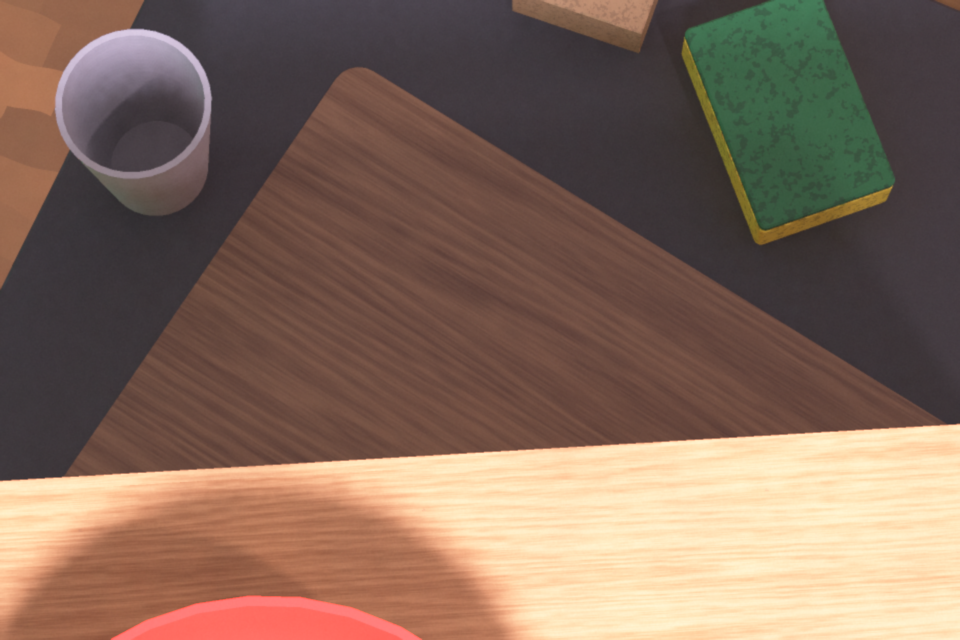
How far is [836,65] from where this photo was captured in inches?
58.73

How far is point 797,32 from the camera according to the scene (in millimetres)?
1496

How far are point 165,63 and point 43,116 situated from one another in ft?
3.123

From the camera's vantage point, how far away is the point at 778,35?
149.5 centimetres

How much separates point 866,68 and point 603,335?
7.39 inches

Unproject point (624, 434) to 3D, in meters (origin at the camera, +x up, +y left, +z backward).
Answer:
(-0.055, -0.069, -1.482)

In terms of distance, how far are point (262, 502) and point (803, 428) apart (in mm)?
480

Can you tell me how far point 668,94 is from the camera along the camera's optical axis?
1.523 m

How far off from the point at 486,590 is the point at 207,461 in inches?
17.63

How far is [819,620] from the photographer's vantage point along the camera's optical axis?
105.0cm

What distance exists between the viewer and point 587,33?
152.6 centimetres

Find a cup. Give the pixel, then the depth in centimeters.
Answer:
(138, 118), 150.9 centimeters

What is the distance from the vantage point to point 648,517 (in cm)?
105.8

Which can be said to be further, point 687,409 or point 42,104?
point 42,104

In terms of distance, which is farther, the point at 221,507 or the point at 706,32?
the point at 706,32

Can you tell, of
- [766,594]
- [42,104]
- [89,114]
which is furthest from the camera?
[42,104]

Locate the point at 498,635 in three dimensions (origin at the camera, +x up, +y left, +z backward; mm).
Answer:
(-107, -6, -1049)

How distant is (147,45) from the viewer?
143.3 cm
